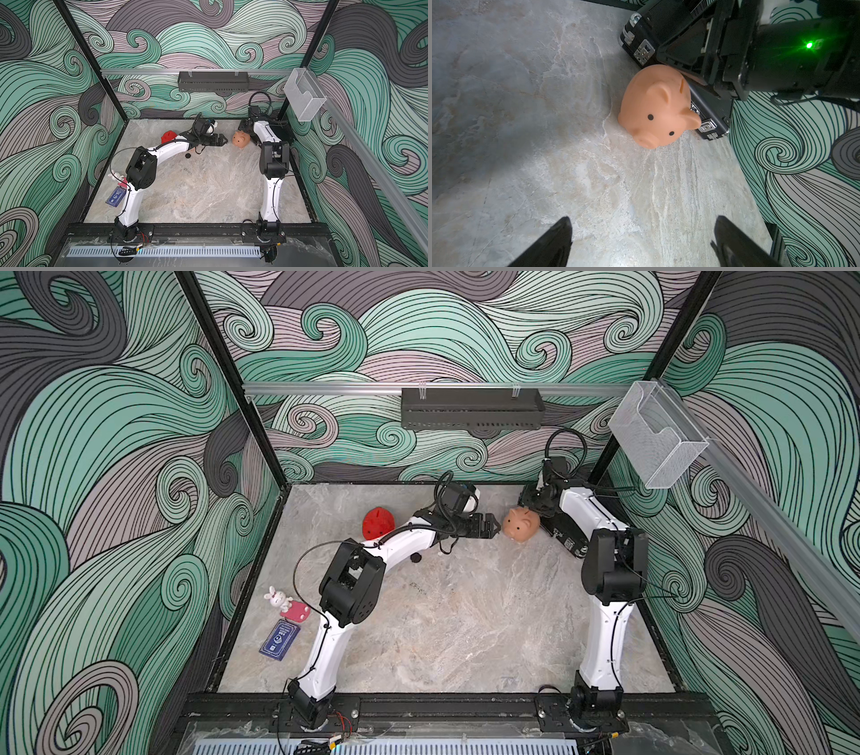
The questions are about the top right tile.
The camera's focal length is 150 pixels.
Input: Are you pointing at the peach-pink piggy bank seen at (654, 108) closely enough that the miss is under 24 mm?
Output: No.
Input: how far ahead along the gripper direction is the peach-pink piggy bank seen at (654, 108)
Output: 121 mm.
